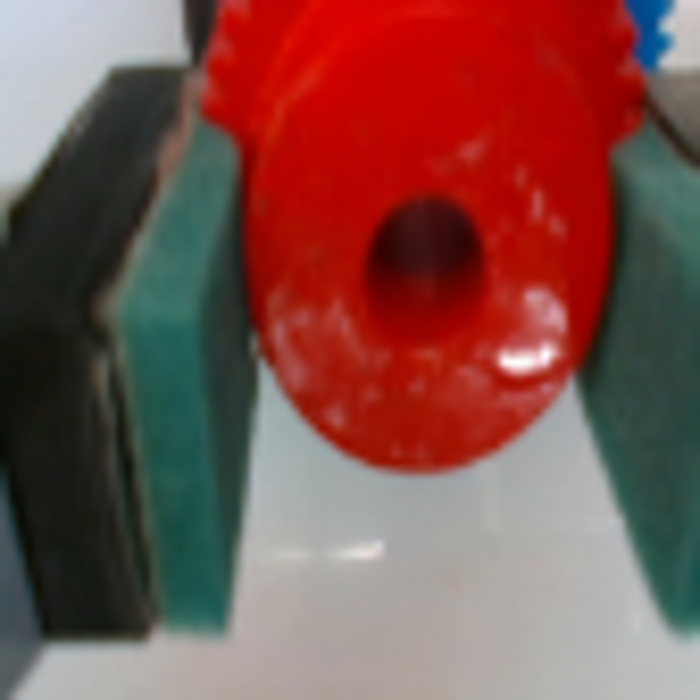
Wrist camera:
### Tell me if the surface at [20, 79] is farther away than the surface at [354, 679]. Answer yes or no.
No.

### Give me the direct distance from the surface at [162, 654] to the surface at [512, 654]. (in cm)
21.4 centimetres.

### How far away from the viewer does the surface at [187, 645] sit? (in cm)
35.3 centimetres.

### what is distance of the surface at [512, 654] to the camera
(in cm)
35.6 centimetres.

